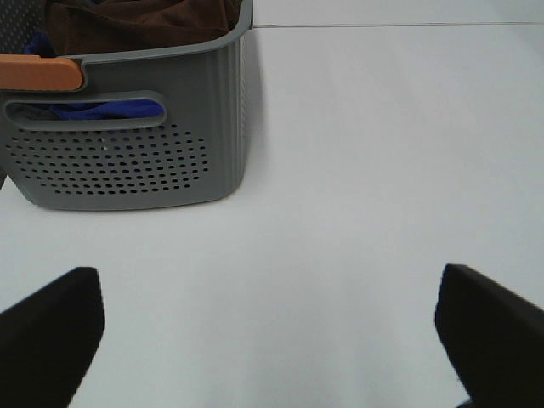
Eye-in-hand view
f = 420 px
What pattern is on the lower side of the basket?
Rows of small holes
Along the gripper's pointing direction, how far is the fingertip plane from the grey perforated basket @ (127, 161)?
around 26.0 cm
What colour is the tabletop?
The tabletop is white.
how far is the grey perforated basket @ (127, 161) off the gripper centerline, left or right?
left 12.4 cm
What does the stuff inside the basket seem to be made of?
Fabric or cloth
